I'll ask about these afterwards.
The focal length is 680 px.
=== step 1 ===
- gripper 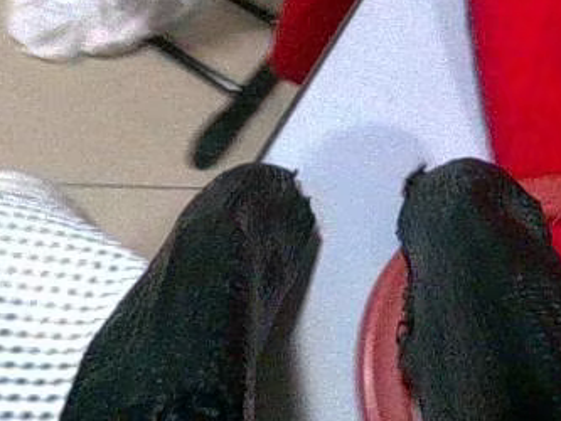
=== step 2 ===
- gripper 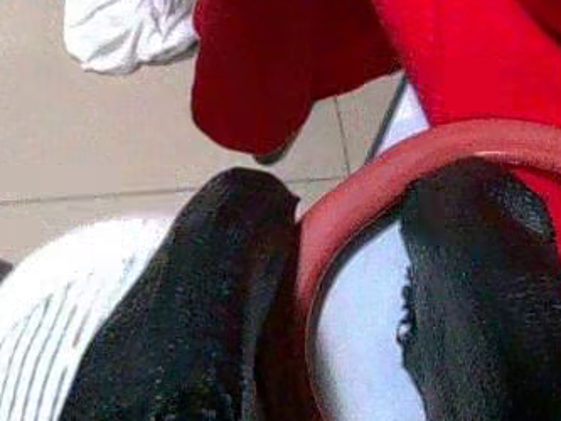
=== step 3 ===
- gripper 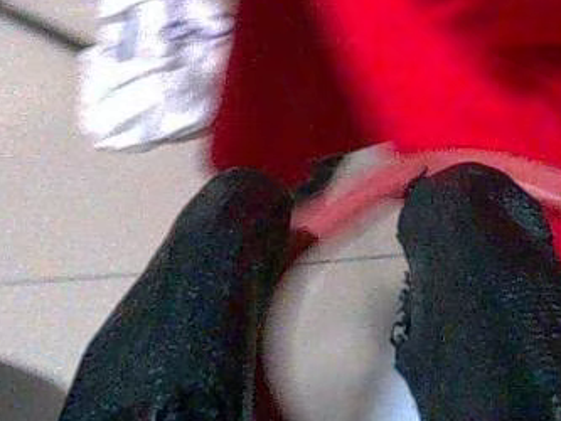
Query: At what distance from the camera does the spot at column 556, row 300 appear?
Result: 6.6 cm or so.
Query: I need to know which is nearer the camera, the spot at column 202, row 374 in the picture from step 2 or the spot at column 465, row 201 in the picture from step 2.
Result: That's the spot at column 202, row 374 in the picture from step 2.
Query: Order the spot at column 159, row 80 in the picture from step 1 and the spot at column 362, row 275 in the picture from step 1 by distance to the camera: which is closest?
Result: Should be the spot at column 362, row 275 in the picture from step 1.
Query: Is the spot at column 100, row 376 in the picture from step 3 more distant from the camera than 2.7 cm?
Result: Yes
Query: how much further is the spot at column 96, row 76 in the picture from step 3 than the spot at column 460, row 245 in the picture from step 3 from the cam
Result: It's 94.6 cm farther away.
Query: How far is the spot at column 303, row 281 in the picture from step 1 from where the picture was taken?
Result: The camera is 10.7 cm from the spot at column 303, row 281 in the picture from step 1.
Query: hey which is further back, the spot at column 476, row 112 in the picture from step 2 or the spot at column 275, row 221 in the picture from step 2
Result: The spot at column 476, row 112 in the picture from step 2 is the farther one.
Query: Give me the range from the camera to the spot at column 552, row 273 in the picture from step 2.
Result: It's 7.1 cm away.
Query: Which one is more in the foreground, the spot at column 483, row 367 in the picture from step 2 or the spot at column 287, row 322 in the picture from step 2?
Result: Pretty sure it's the spot at column 483, row 367 in the picture from step 2.
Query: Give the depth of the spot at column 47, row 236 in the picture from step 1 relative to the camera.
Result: About 9.4 cm.
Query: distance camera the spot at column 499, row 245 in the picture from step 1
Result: I'd say 7.4 cm.
